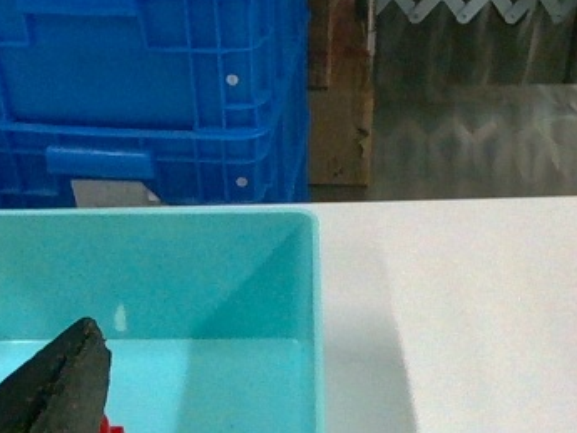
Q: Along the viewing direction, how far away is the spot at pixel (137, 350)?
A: 0.457 m
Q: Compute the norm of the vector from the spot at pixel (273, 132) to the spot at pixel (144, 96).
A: 0.132 m
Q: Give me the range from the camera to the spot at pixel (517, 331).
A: 0.473 m
